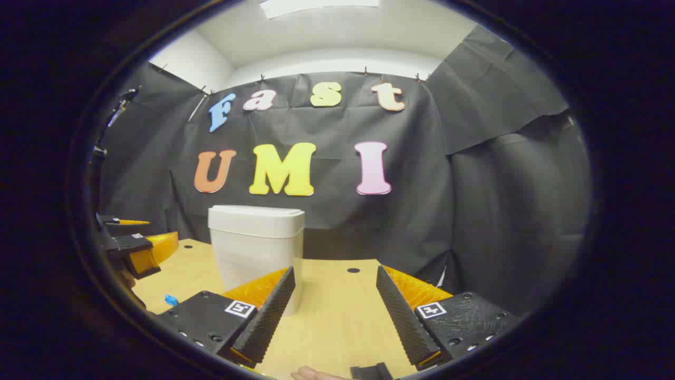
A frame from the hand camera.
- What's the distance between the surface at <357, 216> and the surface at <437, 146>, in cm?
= 61.0
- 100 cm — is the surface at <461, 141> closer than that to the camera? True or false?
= True.
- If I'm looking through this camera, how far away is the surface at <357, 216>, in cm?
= 79.1
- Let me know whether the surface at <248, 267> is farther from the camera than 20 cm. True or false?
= True.
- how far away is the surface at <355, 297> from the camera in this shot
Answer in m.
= 0.438
